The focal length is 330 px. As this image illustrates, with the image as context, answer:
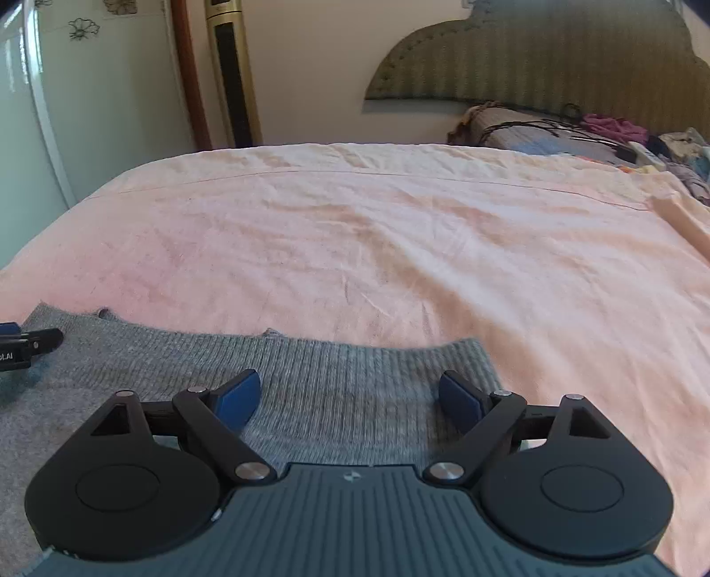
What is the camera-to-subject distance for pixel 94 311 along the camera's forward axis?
0.22 meters

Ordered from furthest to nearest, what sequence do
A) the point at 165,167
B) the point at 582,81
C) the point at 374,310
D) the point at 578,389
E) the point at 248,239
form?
the point at 582,81
the point at 165,167
the point at 248,239
the point at 374,310
the point at 578,389

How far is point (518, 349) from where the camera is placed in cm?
16.5

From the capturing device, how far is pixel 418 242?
254mm

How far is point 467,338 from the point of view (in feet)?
0.58

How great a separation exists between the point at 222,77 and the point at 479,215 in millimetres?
1072

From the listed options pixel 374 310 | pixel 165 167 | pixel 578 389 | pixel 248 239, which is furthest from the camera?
pixel 165 167

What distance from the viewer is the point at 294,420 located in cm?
14.1

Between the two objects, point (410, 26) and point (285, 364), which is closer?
point (285, 364)

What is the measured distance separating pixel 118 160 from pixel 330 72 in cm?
82.6

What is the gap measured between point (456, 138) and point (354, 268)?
0.94 metres

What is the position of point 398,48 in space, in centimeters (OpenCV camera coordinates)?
(17.8, -88.5, 92.3)

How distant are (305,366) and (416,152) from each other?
39.4cm

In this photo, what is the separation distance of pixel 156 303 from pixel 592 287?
33.3cm

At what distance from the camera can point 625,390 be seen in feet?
0.43

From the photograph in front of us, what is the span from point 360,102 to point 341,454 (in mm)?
1258

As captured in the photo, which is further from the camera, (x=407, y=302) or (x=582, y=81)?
(x=582, y=81)

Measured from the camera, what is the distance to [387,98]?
1.06 metres

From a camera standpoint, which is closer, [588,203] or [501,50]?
[588,203]

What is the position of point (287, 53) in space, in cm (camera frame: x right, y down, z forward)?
(-23.3, -93.2, 99.6)

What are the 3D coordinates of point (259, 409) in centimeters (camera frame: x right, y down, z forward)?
(-4.2, 5.2, 14.5)

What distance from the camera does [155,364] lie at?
0.17m

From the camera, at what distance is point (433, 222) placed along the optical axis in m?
0.28
